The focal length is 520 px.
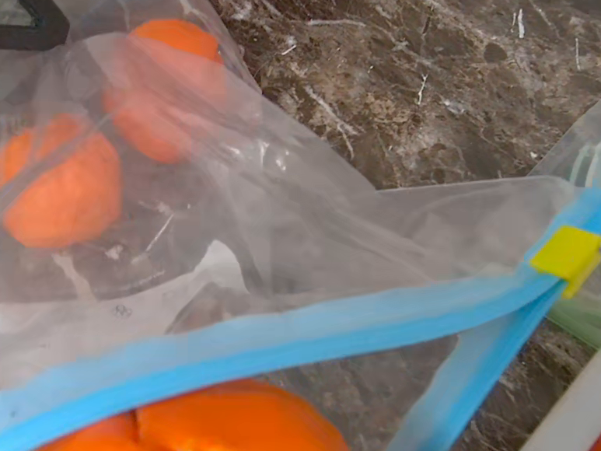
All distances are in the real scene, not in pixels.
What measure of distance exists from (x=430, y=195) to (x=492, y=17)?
15.5 cm

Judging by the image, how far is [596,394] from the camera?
188 mm

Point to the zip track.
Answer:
(180,355)

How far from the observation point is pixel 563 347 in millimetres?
309

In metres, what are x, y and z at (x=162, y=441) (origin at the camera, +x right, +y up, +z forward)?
(-0.020, -0.029, 0.070)

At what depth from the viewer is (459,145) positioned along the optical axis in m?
0.363

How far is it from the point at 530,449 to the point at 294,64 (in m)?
0.272

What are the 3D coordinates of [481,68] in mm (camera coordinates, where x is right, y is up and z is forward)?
(118, 99, 395)

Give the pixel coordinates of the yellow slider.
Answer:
(568,257)

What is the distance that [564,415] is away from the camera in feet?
0.598

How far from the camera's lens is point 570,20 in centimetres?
42.5

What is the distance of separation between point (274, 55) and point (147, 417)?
33.2cm

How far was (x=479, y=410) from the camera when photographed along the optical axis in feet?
0.938

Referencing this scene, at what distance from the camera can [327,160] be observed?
338 mm

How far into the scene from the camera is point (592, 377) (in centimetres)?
18.9

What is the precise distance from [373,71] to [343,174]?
0.281 ft
